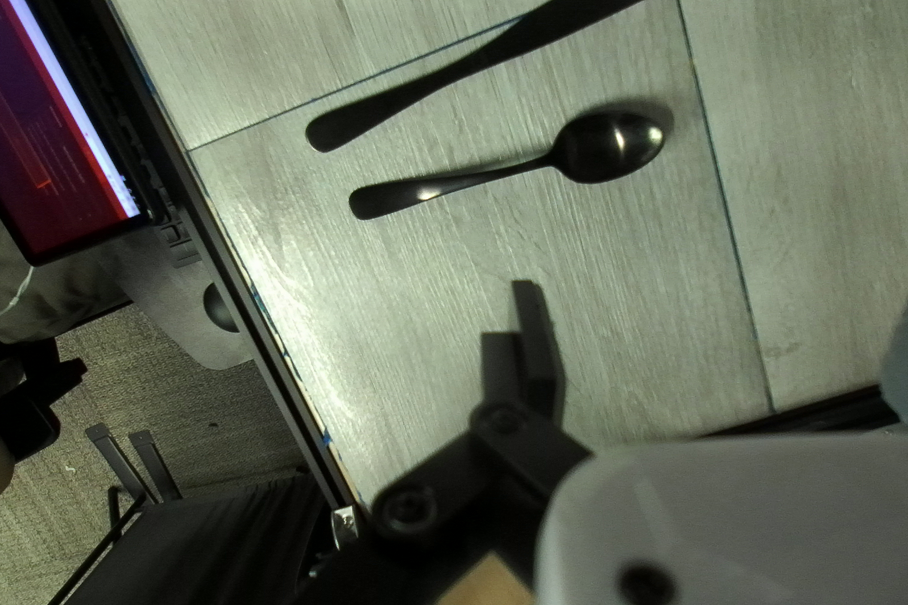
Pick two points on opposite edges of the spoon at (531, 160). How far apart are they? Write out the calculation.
Real size ≈ 19.7 cm
Edge pixels: (349, 197), (663, 134)
Apparent size = sqrt((663 - 349)^2 + (197 - 134)^2) = 320 px
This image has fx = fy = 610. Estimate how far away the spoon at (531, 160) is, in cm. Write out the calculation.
Depth = focal length * real size / apparent size = 610 * 19.7 / 320 = 37.6 cm
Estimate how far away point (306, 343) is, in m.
0.429
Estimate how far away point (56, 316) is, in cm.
72.9
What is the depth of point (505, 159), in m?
0.383
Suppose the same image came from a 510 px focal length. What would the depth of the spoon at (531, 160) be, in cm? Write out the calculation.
Depth = focal length * real size / apparent size = 510 * 19.7 / 320 = 31.4 cm
